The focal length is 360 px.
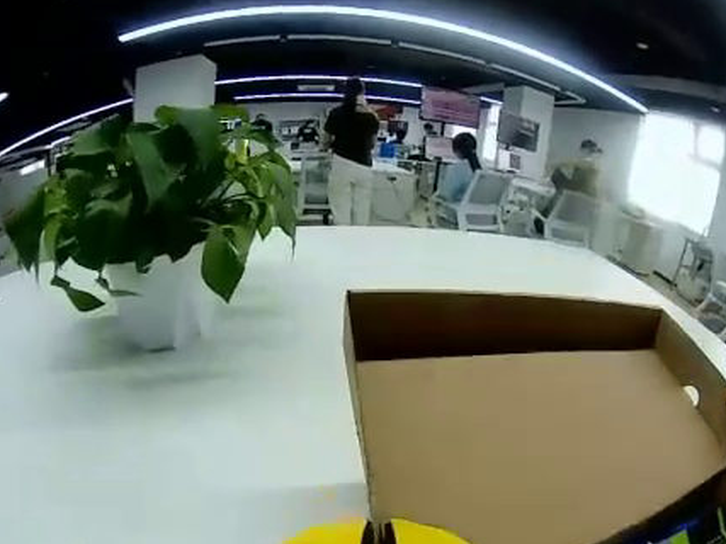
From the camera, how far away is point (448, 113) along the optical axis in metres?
3.058

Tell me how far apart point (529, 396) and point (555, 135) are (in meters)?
6.762

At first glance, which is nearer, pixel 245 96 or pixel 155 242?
pixel 155 242

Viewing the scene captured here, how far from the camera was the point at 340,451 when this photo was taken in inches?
10.78

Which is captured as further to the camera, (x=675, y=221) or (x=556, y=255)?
(x=675, y=221)

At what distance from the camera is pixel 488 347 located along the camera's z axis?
0.736ft

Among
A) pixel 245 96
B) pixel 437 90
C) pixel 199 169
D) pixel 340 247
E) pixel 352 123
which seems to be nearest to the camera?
pixel 199 169

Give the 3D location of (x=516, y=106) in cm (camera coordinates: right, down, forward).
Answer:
(253.4, -303.2, 537.9)

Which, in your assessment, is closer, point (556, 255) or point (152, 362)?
point (152, 362)

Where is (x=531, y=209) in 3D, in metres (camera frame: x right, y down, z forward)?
(1.520, -0.636, 3.029)

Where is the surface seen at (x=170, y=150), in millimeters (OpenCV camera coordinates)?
(-174, -121, 285)

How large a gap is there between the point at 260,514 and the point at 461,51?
5.571 m

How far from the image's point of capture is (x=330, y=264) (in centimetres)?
69.3

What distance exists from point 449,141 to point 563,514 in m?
3.365

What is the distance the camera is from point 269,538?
19.0 cm

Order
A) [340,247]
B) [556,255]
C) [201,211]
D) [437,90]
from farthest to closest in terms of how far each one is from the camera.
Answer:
[437,90], [556,255], [340,247], [201,211]

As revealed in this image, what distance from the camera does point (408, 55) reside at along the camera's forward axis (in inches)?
189.99

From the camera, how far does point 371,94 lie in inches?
231.36

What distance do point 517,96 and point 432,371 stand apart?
6543mm

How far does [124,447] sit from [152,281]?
0.180 meters

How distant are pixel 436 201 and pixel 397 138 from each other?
3.674 meters

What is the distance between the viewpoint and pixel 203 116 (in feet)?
1.001

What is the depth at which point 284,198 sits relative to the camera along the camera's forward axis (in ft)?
1.440
